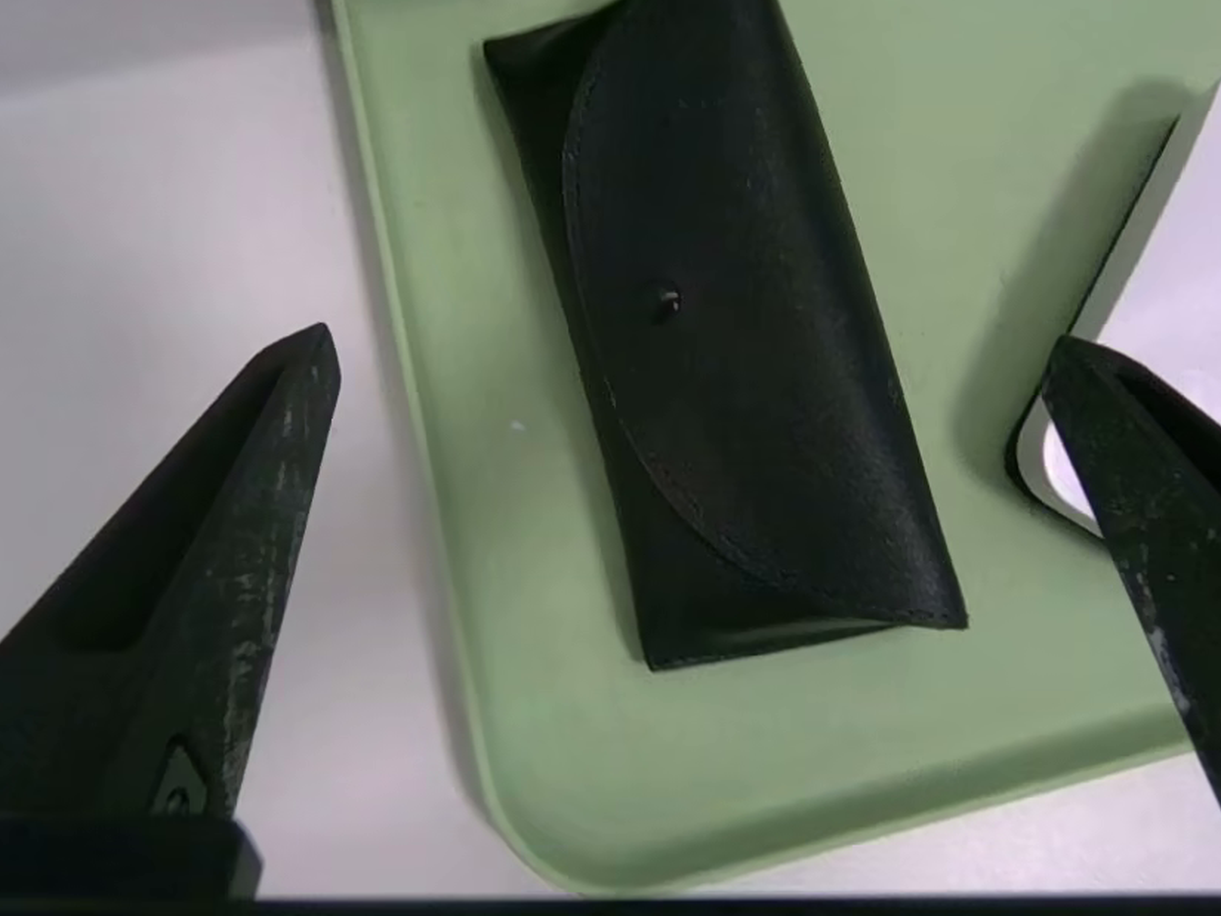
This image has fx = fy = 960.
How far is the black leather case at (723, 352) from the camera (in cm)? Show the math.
Real size ≈ 15.3 cm
Endpoints: (622, 0), (808, 644)
Size in pixels = √((808 − 622)² + (644 − 0)²) = 670 px
Distance = focal length × real size ÷ size in pixels = 960 × 15.3 ÷ 670 = 21.9 cm
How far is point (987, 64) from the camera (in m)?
0.263
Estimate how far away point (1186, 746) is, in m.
0.237
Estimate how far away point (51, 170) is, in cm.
23.7
